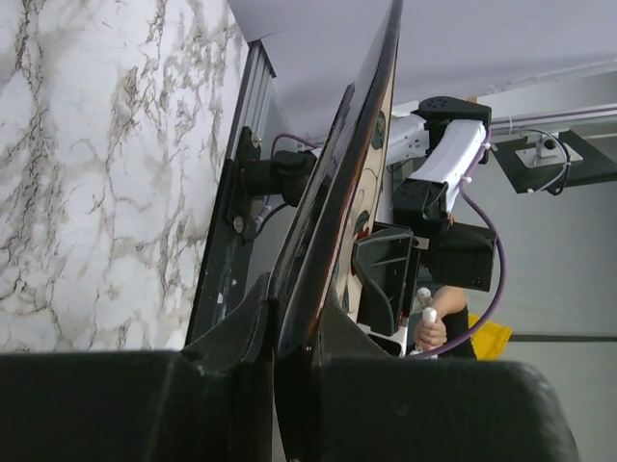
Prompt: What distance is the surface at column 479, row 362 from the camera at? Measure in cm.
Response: 3.4 centimeters

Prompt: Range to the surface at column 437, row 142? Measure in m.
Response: 0.633 meters

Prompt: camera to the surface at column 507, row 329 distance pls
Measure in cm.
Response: 216.7 centimeters

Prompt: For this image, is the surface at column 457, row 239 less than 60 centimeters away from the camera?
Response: yep

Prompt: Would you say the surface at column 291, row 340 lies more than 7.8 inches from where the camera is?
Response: nope

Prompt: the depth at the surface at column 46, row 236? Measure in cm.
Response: 30.9 centimeters

